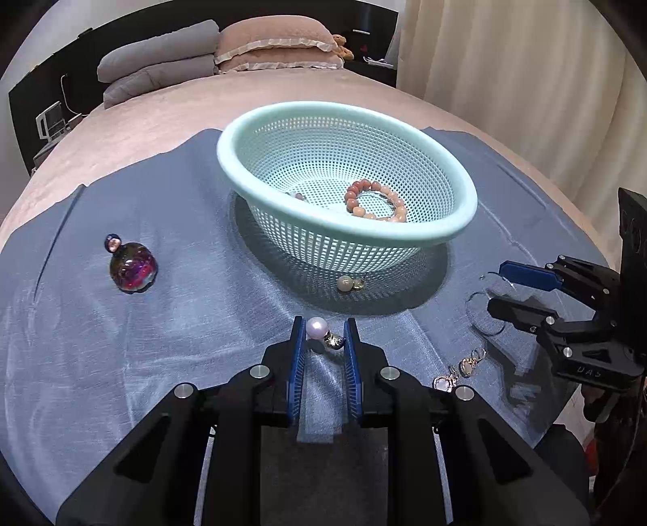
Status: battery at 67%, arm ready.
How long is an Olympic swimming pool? 50 metres
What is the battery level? 67%
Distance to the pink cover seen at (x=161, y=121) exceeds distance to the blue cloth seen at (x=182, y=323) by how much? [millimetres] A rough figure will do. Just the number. 248
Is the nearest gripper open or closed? The nearest gripper is open, with a gap between its fingers.
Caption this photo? A robot gripper reaches over jewelry and a pale green basket on a cloth-covered bed.
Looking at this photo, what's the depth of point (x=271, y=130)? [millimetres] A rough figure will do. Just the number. 211
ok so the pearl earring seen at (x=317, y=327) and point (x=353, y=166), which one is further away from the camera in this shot point (x=353, y=166)
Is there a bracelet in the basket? Yes, a beaded bracelet is in the basket.
